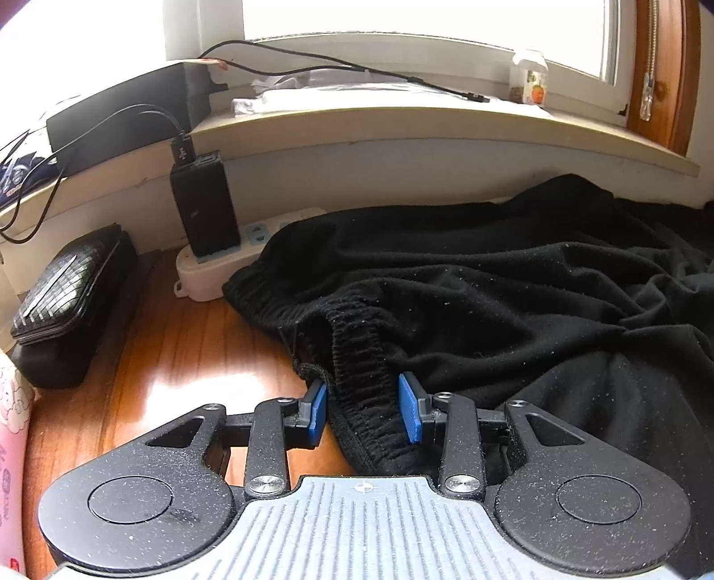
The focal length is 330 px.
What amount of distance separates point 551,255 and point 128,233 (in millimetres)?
340

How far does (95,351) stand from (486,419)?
24.8 centimetres

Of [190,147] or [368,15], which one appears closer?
[190,147]

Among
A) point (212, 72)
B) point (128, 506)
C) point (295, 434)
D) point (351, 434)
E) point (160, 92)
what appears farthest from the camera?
point (212, 72)

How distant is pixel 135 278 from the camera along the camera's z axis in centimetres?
24.4

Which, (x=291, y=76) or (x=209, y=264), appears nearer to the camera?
(x=209, y=264)

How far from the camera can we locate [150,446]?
6.7cm

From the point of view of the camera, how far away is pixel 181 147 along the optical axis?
0.595ft

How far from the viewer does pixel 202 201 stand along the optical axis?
0.647ft

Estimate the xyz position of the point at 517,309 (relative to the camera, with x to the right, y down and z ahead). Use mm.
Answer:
(95, 4, 192)

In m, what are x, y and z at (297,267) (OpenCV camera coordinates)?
(-0.044, -0.024, 0.219)

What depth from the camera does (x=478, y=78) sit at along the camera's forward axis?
13.16 inches

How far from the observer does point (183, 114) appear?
185 millimetres

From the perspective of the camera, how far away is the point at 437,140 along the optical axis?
0.878ft

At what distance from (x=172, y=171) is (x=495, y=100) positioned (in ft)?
1.070

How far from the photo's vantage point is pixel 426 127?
24.2 centimetres

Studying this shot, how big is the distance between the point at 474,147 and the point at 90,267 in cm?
33.7
